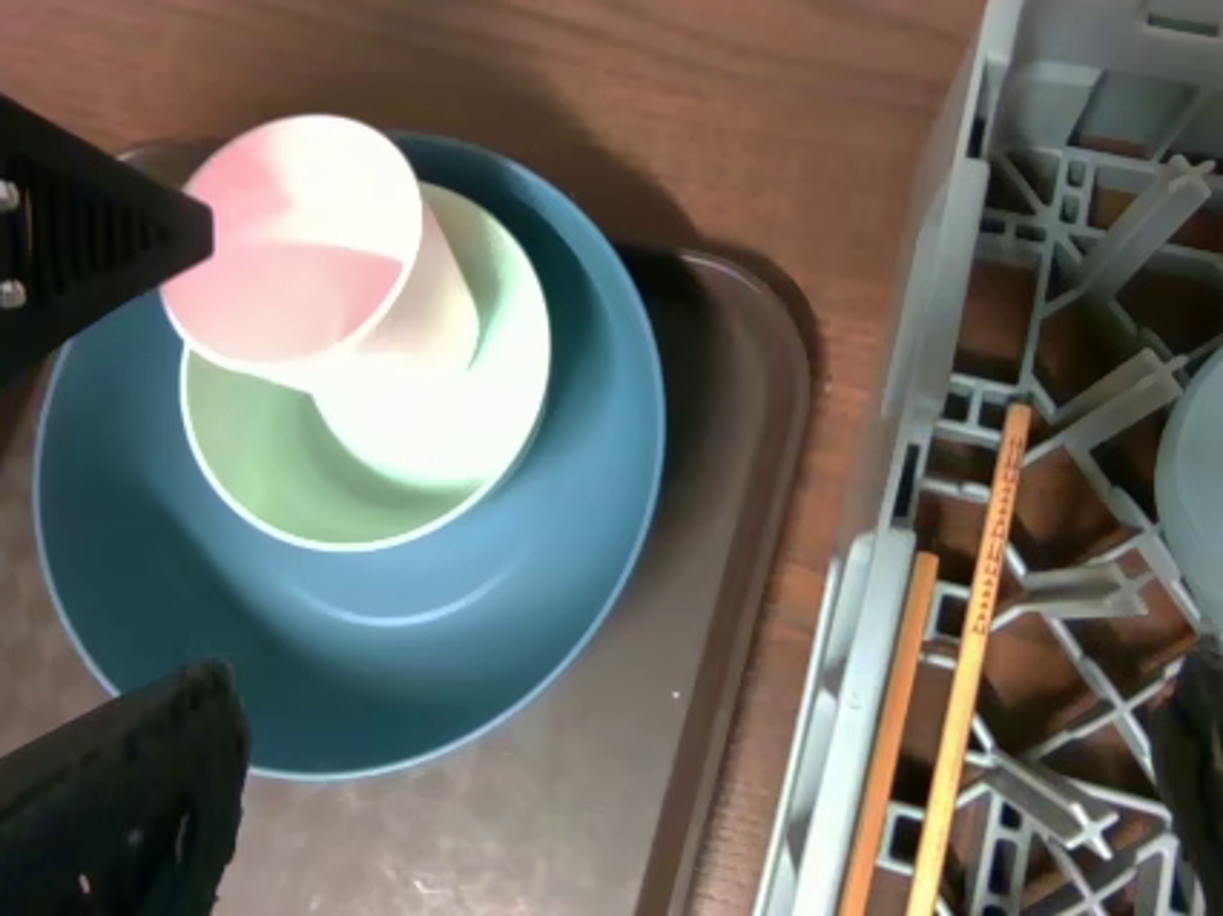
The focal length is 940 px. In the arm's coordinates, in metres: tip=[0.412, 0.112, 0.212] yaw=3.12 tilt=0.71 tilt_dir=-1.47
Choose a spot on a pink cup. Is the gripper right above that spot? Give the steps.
Pink cup: at (322, 302)
Where the gripper would land: (757, 684)
Error right in the image ≈ -0.120 m
Error up in the image ≈ 0.105 m
Image right, in the arm's axes = (cos(yaw), sin(yaw)) = (cos(3.12), sin(3.12)) = (-1.000, 0.022)
Image up, in the arm's axes = (-sin(yaw), cos(yaw)) = (-0.022, -1.000)
Move = error right × image right + error up × image up = -0.120 × (-1.000, 0.022) + 0.105 × (-0.022, -1.000) = (0.118, -0.108) m
New position = tip + move = (0.412, 0.112) + (0.118, -0.108) = (0.530, 0.004) m
Distance to move = √(0.118² + (-0.108)²) = 0.160 m
Lined up (within 0.02 m)? 0.160 ≥ 0.02, so no
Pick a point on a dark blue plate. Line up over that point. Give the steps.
Dark blue plate: at (391, 644)
Where the gripper would land: (757, 684)
Error right in the image ≈ -0.122 m
Error up in the image ≈ 0.011 m
Image right, in the arm's axes = (cos(yaw), sin(yaw)) = (cos(3.12), sin(3.12)) = (-1.000, 0.022)
Image up, in the arm's axes = (-sin(yaw), cos(yaw)) = (-0.022, -1.000)
Move = error right × image right + error up × image up = -0.122 × (-1.000, 0.022) + 0.011 × (-0.022, -1.000) = (0.122, -0.014) m
New position = tip + move = (0.412, 0.112) + (0.122, -0.014) = (0.534, 0.098) m
Distance to move = √(0.122² + (-0.014)²) = 0.123 m
Already lined up (within 0.02 m)? 0.123 ≥ 0.02, so no
